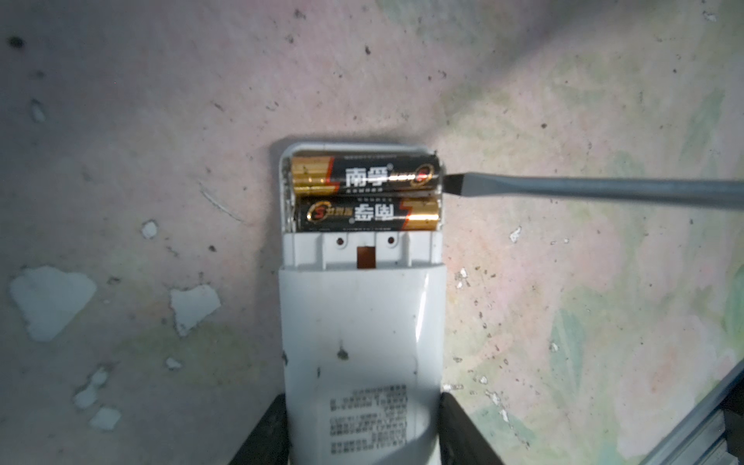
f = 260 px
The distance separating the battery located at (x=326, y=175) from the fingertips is 75 mm.
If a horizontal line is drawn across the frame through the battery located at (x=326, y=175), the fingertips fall below it.
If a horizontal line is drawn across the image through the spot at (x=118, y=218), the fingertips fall below it.
